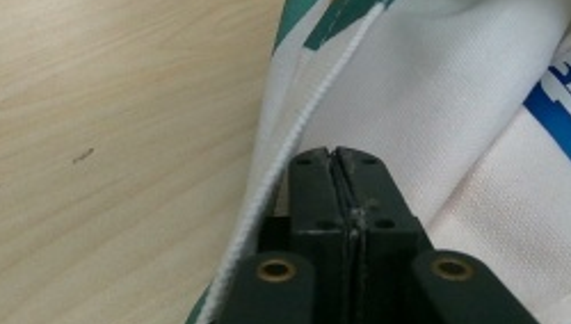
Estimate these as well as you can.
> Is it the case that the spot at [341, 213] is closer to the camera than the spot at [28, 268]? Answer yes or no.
Yes.
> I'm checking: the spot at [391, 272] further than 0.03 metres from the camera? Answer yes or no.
Yes.
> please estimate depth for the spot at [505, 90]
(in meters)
0.12
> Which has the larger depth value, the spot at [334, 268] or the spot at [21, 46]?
spot at [21, 46]
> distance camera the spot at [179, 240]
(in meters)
0.19
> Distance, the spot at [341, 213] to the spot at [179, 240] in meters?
0.12
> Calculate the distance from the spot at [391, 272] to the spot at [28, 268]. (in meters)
0.15
